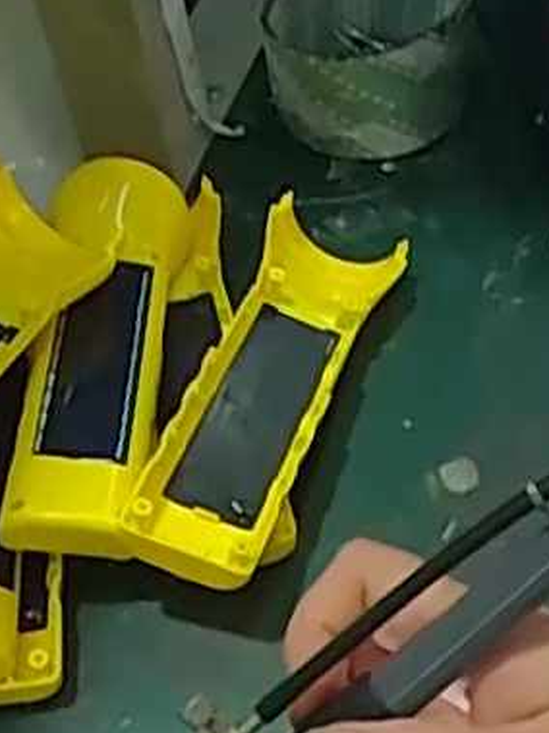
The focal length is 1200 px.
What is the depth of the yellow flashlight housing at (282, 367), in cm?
41.0
